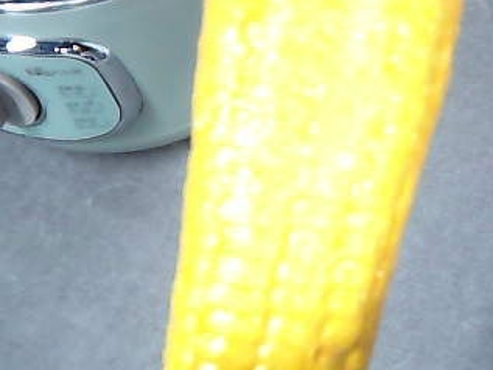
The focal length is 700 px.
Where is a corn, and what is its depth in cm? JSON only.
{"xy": [333, 6], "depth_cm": 9.0}
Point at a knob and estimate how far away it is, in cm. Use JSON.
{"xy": [2, 100], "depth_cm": 33.5}
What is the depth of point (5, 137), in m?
0.432
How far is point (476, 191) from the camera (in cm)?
38.8
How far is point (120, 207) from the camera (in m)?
0.409
